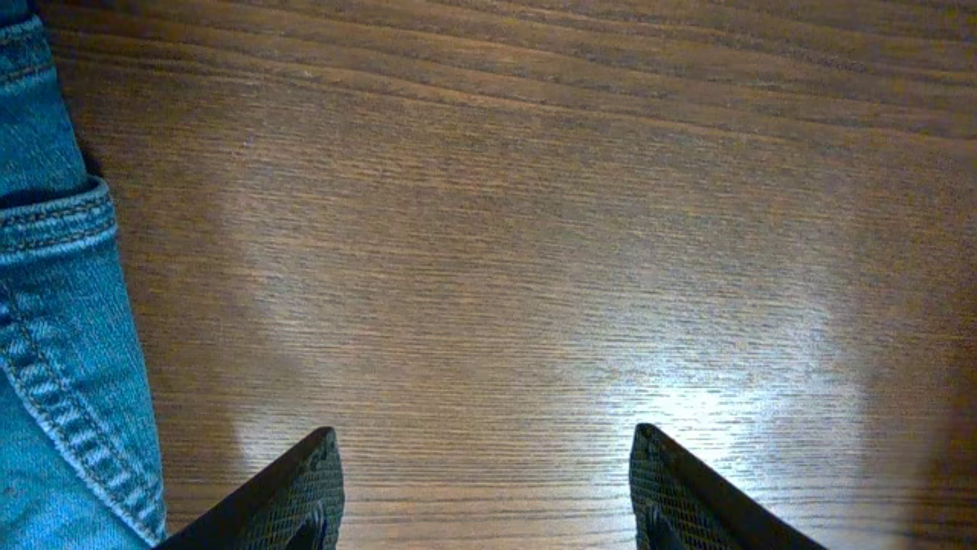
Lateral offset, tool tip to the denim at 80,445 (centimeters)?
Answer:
11.7 cm left
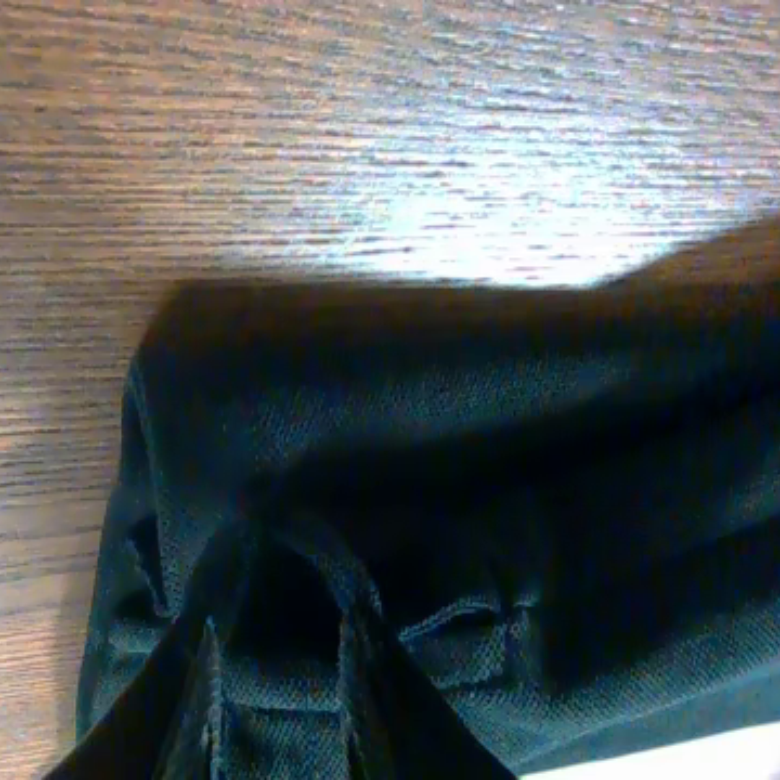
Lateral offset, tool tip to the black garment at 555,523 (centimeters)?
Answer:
5.2 cm right
